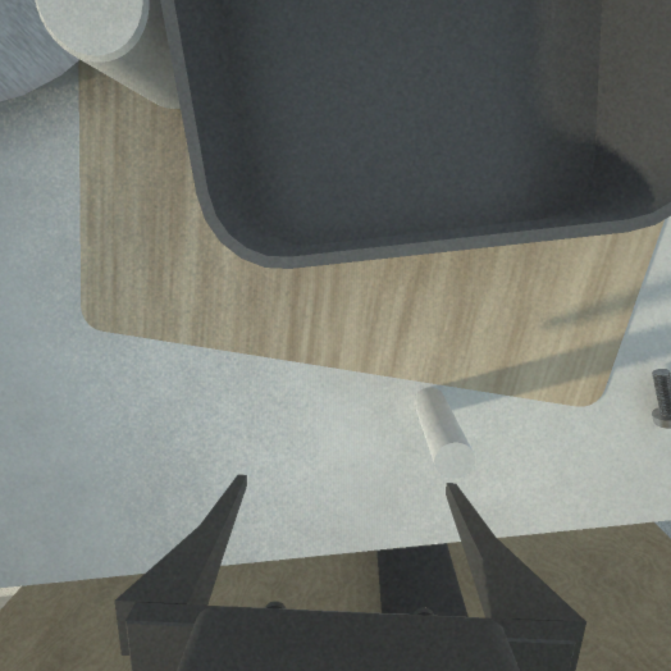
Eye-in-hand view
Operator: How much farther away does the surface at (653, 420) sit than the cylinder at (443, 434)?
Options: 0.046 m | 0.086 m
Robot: 0.046 m
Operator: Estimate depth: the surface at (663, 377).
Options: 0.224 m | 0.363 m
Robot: 0.224 m
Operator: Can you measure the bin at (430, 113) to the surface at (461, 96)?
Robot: 0.015 m
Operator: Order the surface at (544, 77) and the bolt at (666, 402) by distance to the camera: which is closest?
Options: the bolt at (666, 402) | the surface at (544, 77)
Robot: the surface at (544, 77)
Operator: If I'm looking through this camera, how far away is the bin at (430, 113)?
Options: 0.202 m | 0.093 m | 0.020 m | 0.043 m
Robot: 0.202 m
